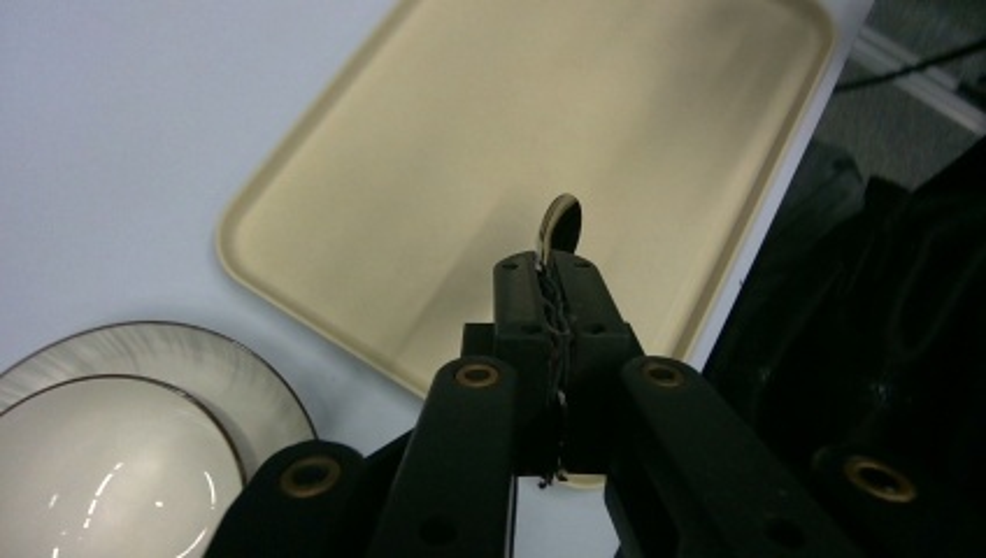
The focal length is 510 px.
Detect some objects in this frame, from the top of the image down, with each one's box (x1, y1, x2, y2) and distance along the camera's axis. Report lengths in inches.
- beige tray: [219, 0, 833, 393], 12.4 in
- black bag: [705, 142, 986, 556], 11.3 in
- white plate: [0, 323, 314, 479], 9.8 in
- white plate: [0, 377, 244, 558], 8.5 in

